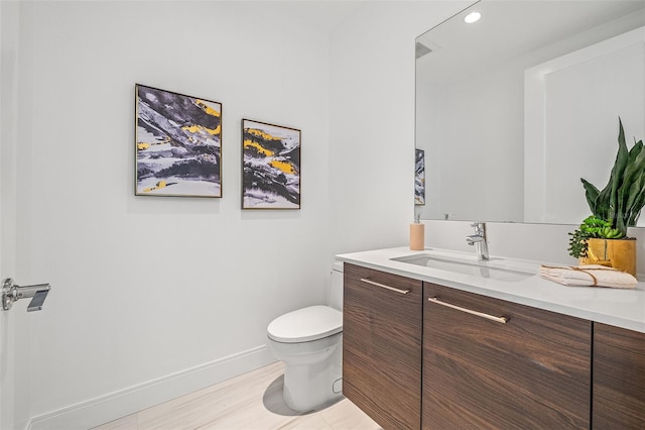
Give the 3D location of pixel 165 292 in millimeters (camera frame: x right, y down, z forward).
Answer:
(-920, 452, 1704)

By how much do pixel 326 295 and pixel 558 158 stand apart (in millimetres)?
1813

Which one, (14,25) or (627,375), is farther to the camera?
(14,25)

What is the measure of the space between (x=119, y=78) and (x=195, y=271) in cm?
114

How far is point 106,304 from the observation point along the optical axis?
60.1 inches

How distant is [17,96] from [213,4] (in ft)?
3.93

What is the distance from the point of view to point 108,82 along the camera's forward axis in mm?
1526

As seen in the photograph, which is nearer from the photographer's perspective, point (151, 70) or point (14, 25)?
point (14, 25)

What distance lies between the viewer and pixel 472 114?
1.49 meters

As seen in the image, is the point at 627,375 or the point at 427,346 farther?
the point at 427,346

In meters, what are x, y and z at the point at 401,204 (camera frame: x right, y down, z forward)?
(0.50, -0.07, 1.82)

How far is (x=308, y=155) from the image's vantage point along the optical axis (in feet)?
7.71

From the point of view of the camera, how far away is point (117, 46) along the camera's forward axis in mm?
1547

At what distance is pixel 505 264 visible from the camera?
124 cm

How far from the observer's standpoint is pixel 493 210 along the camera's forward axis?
1.40 m

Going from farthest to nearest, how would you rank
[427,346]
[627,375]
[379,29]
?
[379,29] → [427,346] → [627,375]

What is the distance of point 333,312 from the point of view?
187 centimetres

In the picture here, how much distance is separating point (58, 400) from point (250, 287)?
1064mm

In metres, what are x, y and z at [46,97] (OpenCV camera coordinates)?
(-1.31, -0.56, 1.38)

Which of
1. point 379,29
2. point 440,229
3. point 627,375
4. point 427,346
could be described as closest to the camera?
point 627,375

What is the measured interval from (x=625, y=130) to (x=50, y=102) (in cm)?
241

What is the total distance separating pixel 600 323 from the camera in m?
0.66

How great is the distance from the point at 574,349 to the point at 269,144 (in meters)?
1.90
